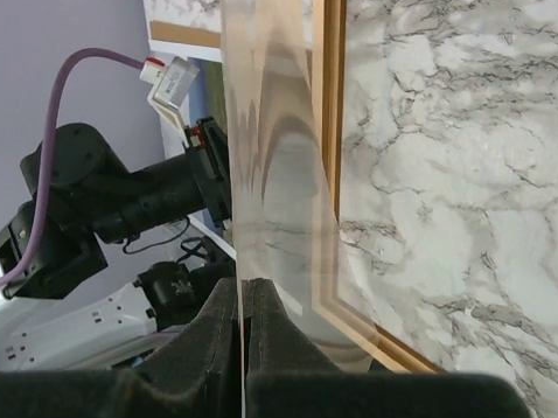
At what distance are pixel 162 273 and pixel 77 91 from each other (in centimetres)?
35.9

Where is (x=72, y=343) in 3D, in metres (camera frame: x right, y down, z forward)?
(-0.251, 0.164, 0.544)

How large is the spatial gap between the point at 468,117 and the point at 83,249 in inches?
12.83

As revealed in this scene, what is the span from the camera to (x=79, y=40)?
2.412ft

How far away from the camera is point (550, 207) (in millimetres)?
289

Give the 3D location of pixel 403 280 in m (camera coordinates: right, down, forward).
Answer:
(0.112, 0.065, 0.413)

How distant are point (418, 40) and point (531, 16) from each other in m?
0.08

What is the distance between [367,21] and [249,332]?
335 millimetres

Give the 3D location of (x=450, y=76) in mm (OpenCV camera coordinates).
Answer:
(119, -92, 323)

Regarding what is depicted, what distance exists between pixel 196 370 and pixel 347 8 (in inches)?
14.63

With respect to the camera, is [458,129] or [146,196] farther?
[146,196]

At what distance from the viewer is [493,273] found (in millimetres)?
334

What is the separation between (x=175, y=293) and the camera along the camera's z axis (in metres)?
0.61

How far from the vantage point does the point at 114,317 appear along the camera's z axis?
1.898ft

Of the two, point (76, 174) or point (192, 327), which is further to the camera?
point (76, 174)

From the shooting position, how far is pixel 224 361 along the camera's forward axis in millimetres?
78

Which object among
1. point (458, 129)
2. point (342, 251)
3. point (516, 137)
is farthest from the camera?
point (342, 251)

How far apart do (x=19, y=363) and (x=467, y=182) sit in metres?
0.51

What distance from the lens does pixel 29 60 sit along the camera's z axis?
70.3 centimetres

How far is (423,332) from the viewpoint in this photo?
408 millimetres

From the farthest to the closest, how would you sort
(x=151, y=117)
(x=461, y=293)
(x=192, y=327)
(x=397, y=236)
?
(x=151, y=117) > (x=397, y=236) > (x=461, y=293) > (x=192, y=327)

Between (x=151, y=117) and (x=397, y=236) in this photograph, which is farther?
(x=151, y=117)

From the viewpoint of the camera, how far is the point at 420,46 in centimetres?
33.6
